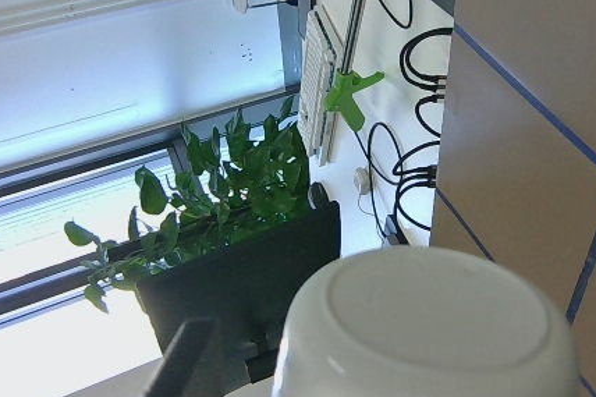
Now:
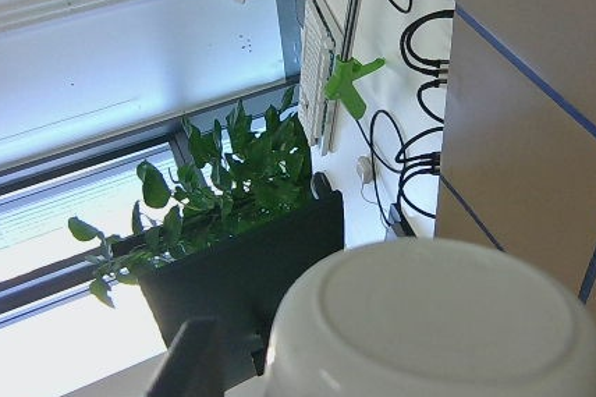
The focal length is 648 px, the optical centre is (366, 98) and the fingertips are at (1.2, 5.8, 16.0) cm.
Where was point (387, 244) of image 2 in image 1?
[384, 251]
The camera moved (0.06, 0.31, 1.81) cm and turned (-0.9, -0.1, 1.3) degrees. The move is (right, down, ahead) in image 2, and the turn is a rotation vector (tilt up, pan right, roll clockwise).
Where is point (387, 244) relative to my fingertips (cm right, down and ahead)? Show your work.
Match in image 1: (384, 251)
Lens distortion: small
With the camera's turn undone = (384, 251) rotated by (0.9, 0.1, -1.3) degrees = (388, 240)
Parallax in y = 240 − 244 = -4 px, too small to triangulate
Depth by eye ≈ 14.0 cm
Right of the camera = (x − centre x) × depth / focal length = (387 − 366) × 14.0 / 648 = 0.5 cm
Down from the camera = (y − centre y) × depth / focal length = (244 − 98) × 14.0 / 648 = 3.2 cm
From the fingertips = (right, down, depth) − fingertips = (0.5, 3.2, 14.0) − (1.2, 5.8, 16.0) = (-0.7, -2.6, -2.0) cm
If I closed now, would that point be between the fingertips? no
